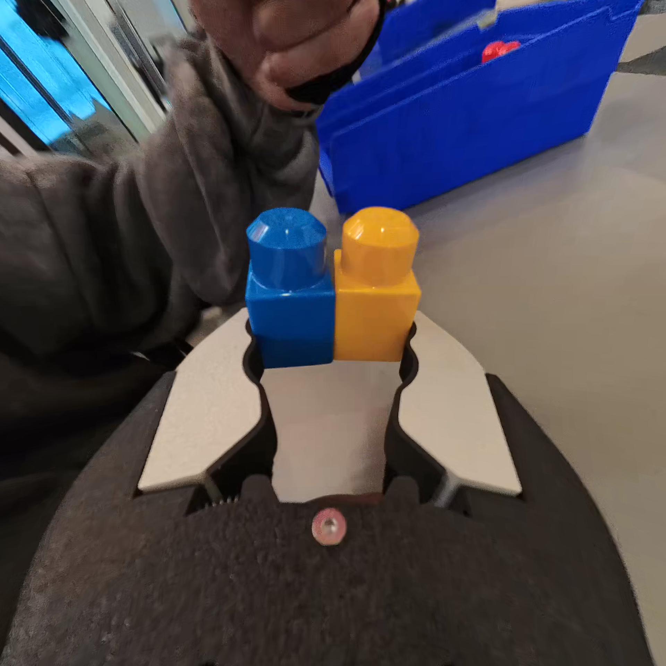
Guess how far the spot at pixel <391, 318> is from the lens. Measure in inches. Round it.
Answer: approx. 4 inches
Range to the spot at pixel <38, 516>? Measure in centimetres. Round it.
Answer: approx. 22 centimetres
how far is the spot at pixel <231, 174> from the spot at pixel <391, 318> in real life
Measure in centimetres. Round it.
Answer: approx. 19 centimetres
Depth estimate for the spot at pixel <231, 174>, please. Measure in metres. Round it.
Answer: approx. 0.22 metres
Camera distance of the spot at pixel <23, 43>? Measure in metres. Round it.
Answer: approx. 3.08 metres
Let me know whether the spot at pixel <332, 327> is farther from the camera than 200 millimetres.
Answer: no
